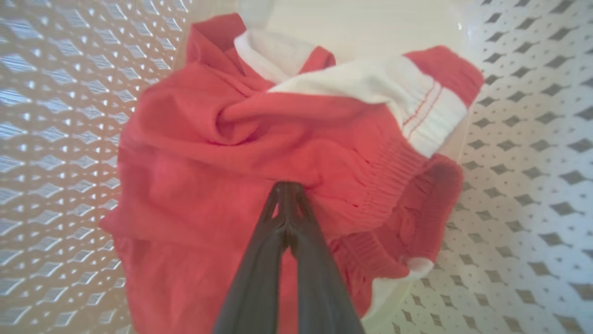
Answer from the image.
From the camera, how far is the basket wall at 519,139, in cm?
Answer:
Approximately 10.6 cm.
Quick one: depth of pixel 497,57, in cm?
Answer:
About 12.0 cm.
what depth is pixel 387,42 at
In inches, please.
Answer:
5.9 in or so.
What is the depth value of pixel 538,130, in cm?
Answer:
Close to 9.8 cm.
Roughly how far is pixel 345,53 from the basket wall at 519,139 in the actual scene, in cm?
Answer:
Just about 10.9 cm.
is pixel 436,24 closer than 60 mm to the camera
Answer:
Nope
